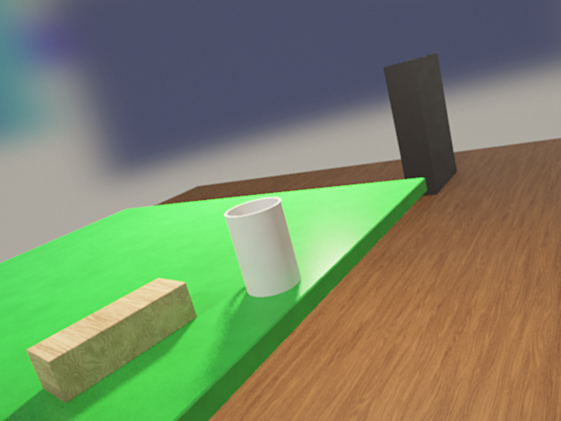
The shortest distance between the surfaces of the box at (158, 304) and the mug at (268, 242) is 7.5 centimeters.
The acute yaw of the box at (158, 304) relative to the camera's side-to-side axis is 48°.
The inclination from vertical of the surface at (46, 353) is 90°.
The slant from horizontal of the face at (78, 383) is 90°.
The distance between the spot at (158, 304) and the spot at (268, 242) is 15.4 centimeters.
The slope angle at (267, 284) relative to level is 90°.
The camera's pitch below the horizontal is 14°.
